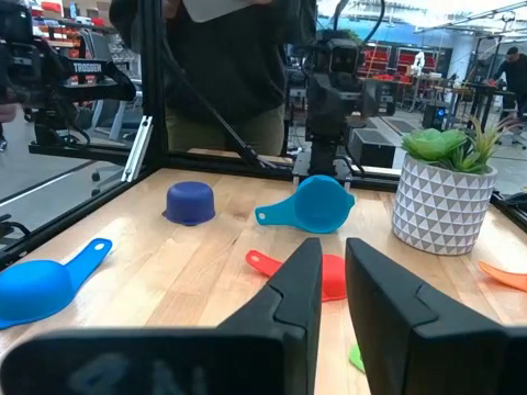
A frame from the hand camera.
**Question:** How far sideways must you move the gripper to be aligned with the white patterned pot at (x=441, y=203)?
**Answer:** 176 mm right

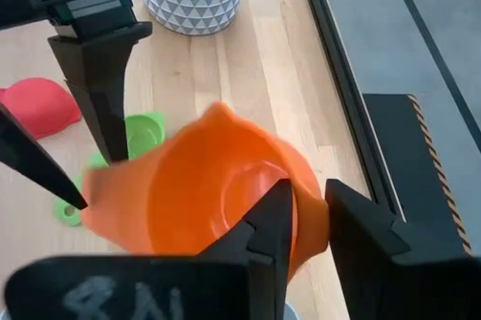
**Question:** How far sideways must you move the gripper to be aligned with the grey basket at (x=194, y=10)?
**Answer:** 115 mm left

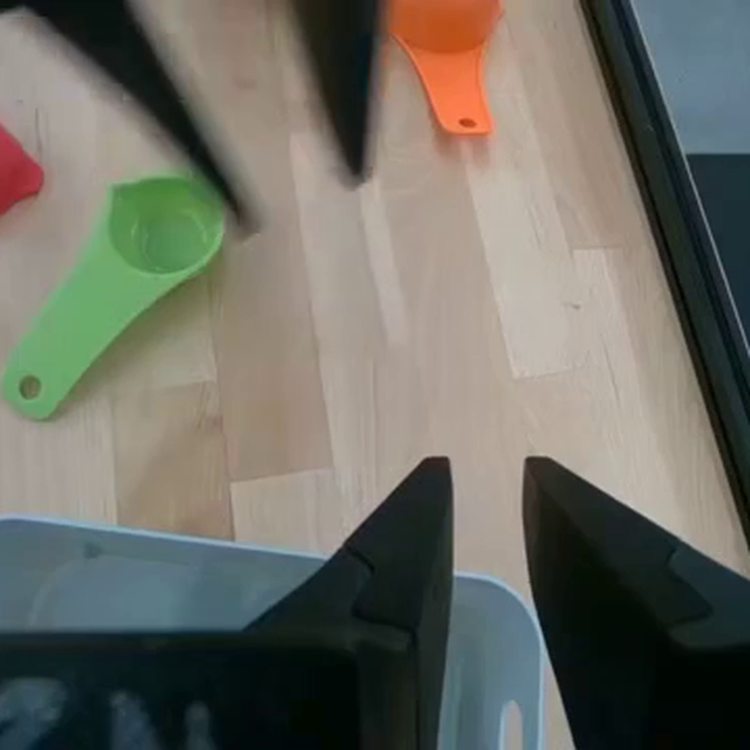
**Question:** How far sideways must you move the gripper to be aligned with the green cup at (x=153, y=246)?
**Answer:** 137 mm left

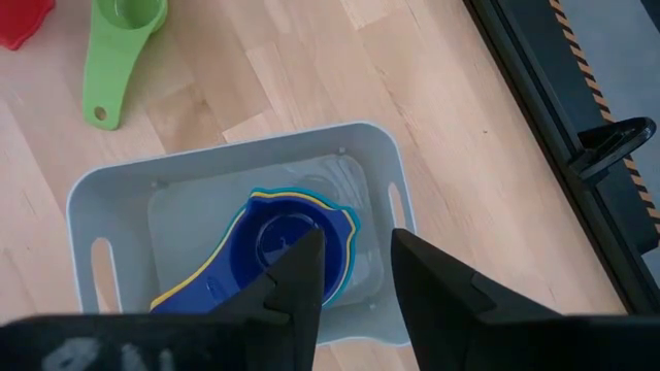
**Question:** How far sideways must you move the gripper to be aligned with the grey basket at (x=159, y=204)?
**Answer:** 147 mm left

